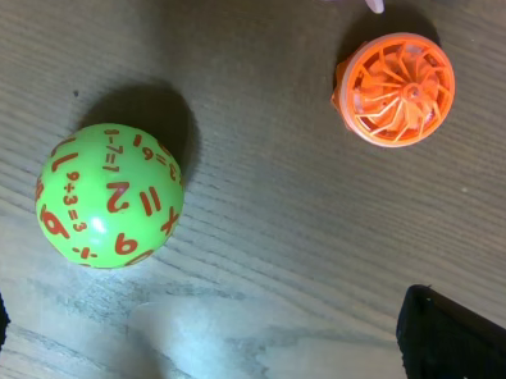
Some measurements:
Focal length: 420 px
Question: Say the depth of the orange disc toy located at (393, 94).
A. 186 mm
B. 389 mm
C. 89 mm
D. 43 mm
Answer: A.

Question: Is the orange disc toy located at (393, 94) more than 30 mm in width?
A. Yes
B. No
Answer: A.

